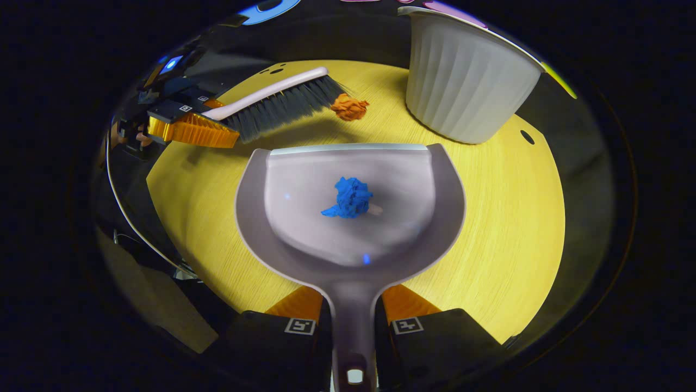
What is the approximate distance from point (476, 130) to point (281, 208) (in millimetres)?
298

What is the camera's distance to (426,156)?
0.589 feet

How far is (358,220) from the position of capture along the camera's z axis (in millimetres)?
170

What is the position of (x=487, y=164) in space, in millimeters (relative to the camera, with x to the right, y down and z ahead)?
(235, -69, 220)

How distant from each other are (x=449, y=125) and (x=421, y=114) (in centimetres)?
5.4

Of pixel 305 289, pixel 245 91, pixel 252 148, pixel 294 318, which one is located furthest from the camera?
pixel 245 91

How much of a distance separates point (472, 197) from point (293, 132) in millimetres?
297

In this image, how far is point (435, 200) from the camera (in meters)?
0.17

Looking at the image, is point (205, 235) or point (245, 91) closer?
point (205, 235)

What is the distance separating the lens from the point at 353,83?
31.9cm

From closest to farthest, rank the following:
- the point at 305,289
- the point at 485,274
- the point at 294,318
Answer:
the point at 294,318, the point at 305,289, the point at 485,274

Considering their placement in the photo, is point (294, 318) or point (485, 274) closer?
point (294, 318)

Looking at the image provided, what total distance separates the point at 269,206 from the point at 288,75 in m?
0.55

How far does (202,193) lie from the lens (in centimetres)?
22.1

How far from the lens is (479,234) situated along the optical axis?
175mm

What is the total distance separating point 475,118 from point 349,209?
0.23 metres

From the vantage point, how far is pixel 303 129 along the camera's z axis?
0.853ft

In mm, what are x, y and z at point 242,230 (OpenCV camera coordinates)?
(-89, 28, 124)

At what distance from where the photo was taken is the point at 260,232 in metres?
0.14

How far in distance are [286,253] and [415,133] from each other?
0.861 ft

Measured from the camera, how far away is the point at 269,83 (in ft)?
1.27

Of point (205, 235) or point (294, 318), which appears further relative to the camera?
point (205, 235)

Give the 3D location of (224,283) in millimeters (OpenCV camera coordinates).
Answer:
(-167, 126, 163)
